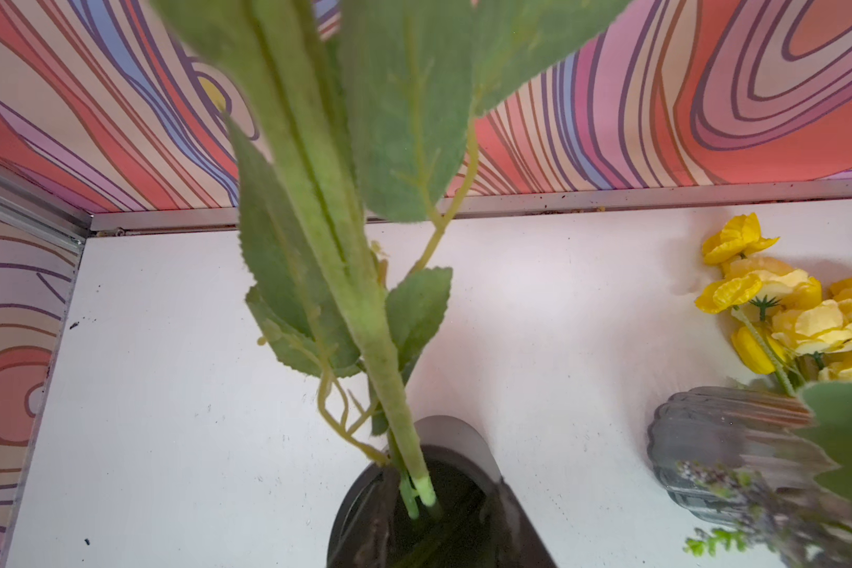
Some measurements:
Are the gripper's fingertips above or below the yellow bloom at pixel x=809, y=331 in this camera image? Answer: below
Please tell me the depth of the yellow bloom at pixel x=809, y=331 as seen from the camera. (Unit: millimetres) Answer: 287
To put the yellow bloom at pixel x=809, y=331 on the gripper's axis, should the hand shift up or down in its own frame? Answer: down
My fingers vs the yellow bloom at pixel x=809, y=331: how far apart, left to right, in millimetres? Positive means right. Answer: 305
